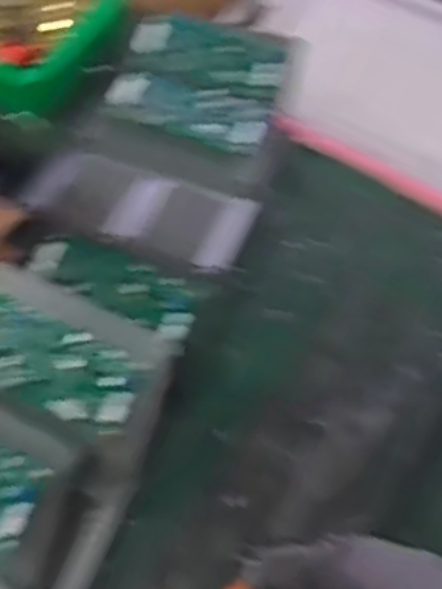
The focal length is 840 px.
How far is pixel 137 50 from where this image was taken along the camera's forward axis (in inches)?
31.49

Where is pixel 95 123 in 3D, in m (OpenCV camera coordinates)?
(-0.119, -0.163, 0.777)

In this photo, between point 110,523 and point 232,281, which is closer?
point 110,523

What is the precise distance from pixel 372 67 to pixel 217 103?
952 mm

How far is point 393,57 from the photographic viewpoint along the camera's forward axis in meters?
1.627

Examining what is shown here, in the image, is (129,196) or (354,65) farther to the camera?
(354,65)

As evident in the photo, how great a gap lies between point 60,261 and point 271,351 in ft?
0.624

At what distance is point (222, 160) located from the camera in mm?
760

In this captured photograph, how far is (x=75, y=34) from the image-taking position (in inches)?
30.34

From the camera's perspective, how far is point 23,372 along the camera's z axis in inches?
24.26

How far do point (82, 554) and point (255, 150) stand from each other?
0.371 m

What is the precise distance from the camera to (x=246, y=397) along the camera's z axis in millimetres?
686

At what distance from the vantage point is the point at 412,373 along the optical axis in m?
0.693

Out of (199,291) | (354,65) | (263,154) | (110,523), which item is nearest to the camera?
(110,523)

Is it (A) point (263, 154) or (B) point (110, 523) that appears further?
(A) point (263, 154)

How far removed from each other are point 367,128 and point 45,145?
1.017 m

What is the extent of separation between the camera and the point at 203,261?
69.0 centimetres

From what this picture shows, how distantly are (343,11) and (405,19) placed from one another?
0.120 metres

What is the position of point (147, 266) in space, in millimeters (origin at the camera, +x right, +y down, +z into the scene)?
(-61, -24, 687)

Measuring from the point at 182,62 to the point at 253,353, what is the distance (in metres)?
0.298

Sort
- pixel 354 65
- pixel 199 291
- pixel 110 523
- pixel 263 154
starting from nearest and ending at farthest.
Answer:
pixel 110 523
pixel 199 291
pixel 263 154
pixel 354 65

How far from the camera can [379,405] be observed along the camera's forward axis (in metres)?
0.685

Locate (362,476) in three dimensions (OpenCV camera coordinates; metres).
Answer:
(0.105, 0.135, 0.659)
